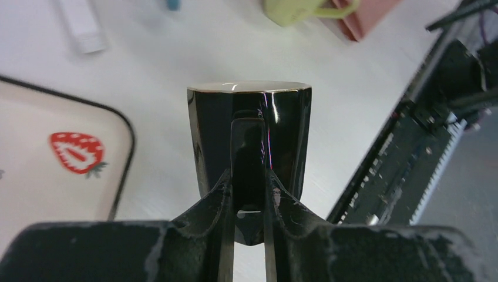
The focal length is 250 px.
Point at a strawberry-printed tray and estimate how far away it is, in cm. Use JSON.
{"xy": [68, 138], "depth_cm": 29.1}
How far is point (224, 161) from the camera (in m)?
0.151
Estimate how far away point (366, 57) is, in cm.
43.1
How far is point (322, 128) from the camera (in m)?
0.394
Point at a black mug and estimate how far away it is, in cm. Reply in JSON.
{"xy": [249, 114], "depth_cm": 13.8}
